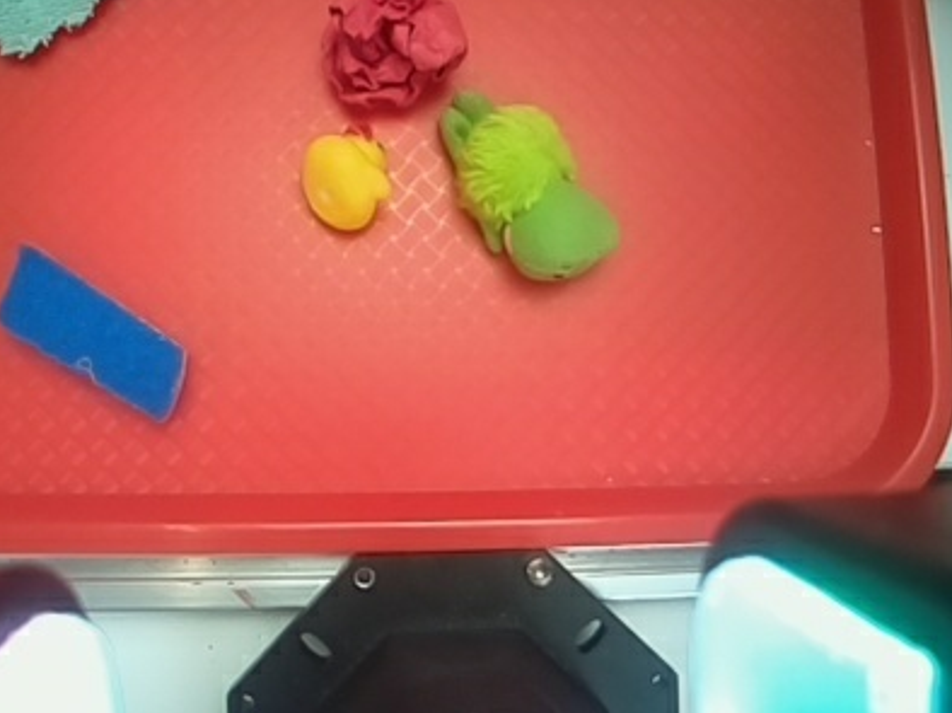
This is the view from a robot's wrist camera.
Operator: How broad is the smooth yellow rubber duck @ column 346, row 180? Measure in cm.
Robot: 3.0cm
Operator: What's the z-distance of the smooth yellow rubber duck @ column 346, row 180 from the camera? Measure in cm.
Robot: 26.8cm
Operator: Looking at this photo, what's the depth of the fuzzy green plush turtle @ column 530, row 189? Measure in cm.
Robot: 26.2cm
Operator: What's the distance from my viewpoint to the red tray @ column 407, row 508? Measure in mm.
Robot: 276mm
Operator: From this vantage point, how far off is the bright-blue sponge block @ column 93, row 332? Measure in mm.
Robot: 265mm
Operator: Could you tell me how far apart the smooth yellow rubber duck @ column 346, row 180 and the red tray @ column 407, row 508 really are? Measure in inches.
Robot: 4.5in
